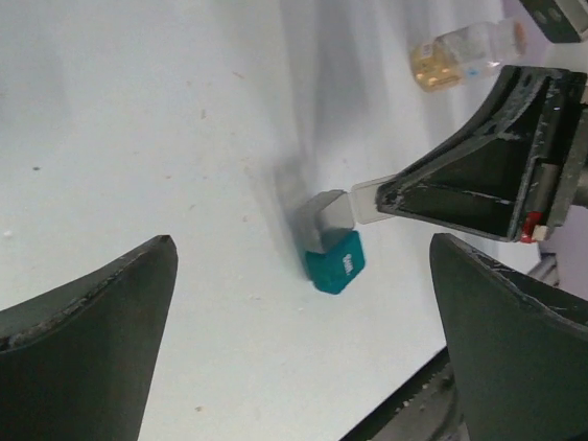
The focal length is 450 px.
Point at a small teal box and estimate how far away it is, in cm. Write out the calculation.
Pixel: (333, 268)
Edge pixels: (310, 278), (363, 253)
Span in pixels = sqrt((363 - 310)**2 + (278 - 253)**2) = 59 px
Actual span ~ 3.9 cm
Depth = focal length * actual span / span in pixels = 450 * 3.9 / 59 = 29.7 cm
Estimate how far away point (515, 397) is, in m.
0.089
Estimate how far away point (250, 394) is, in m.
0.247
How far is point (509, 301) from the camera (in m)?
0.092
